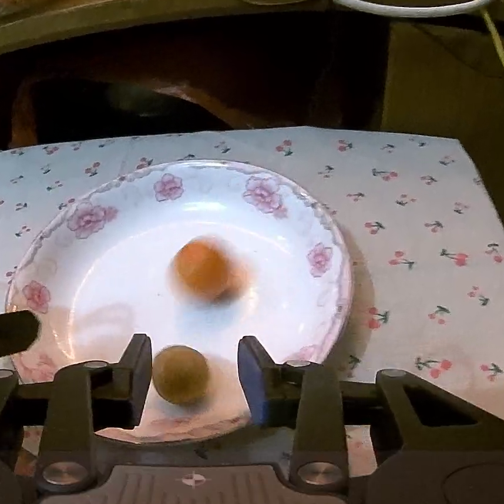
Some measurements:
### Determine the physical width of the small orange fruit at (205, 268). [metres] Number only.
0.027

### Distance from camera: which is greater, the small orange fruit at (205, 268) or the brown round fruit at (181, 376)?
small orange fruit

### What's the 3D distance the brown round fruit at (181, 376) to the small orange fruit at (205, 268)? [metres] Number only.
0.062

